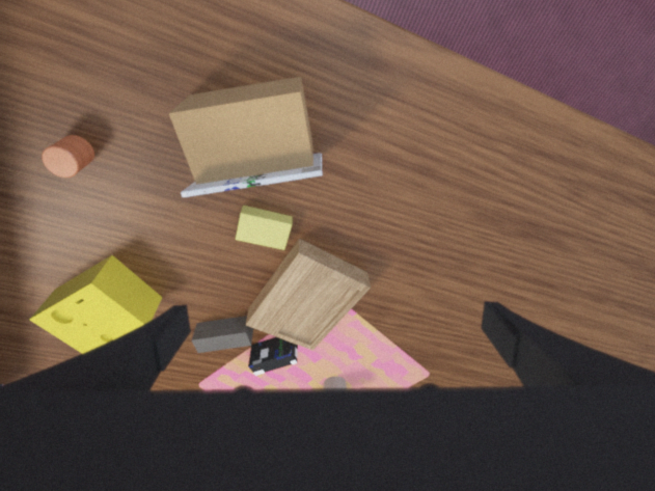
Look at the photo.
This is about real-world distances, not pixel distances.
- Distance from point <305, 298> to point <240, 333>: 110mm
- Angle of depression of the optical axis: 55°
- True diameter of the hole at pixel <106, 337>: 15mm
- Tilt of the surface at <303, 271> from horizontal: 0°
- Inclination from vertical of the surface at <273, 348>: 0°
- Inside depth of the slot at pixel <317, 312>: 5mm
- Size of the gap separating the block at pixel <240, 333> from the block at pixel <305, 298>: 13mm
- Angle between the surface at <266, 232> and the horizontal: 0°
